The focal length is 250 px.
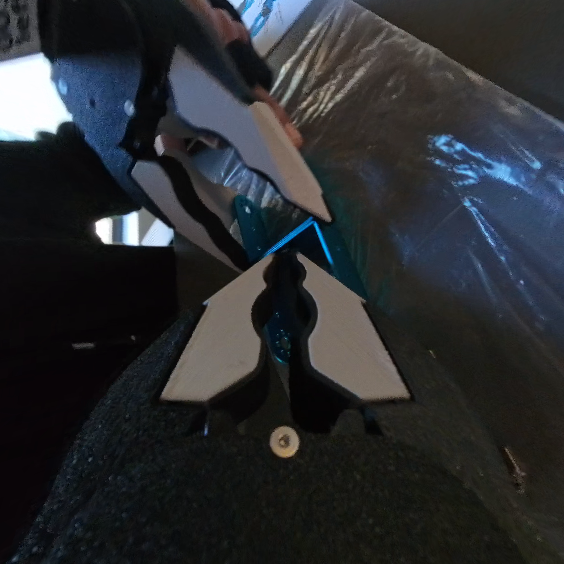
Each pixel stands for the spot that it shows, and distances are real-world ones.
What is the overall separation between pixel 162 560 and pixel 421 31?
21.9cm

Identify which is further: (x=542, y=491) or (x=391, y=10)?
(x=391, y=10)

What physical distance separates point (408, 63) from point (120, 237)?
2.995 ft

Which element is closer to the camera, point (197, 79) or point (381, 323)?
point (381, 323)

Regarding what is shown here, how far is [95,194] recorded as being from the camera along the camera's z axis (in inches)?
12.65

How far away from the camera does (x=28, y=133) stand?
1.648 metres

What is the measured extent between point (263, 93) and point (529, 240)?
0.448ft

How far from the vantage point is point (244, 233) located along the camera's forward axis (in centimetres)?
18.0

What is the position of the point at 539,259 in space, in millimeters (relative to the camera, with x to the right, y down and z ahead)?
(98, -9, 94)

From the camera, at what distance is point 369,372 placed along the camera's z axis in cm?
6.9

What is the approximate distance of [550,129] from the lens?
0.311 ft

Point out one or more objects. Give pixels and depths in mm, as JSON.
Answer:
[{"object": "small dark screw", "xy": [514, 467], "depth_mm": 92}, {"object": "wrinkled bag", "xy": [443, 142], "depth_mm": 120}]

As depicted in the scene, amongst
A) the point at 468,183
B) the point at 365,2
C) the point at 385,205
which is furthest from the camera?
the point at 365,2

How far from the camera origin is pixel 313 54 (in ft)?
0.595

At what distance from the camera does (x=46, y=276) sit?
0.227m

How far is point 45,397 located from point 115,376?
1.87 inches

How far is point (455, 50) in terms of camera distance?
0.120 m

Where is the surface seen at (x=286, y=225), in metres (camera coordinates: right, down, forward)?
(0.004, -0.042, 0.184)
